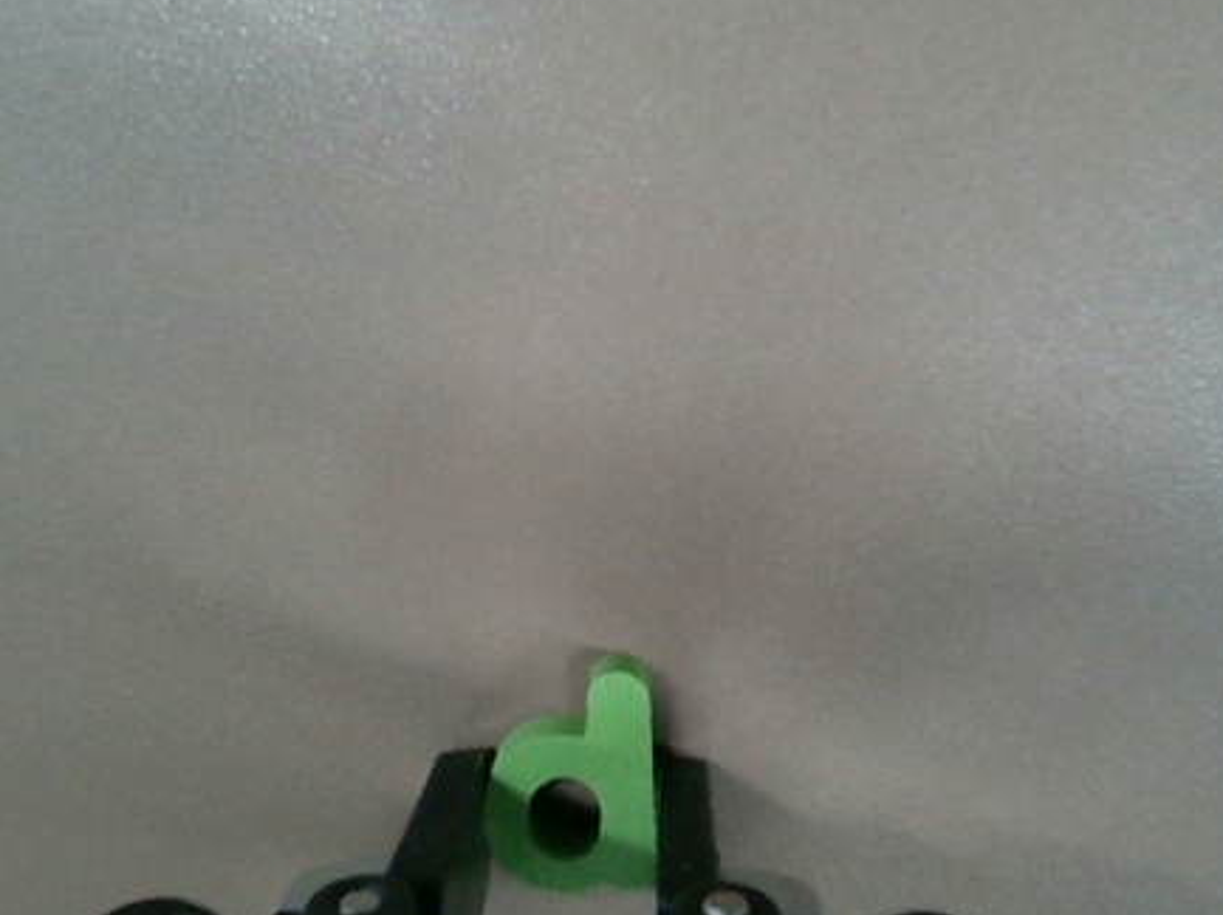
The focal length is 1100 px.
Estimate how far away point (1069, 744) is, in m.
0.152
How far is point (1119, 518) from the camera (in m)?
0.146
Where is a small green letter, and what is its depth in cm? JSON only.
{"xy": [569, 803], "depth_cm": 15.5}
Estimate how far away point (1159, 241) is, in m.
0.140
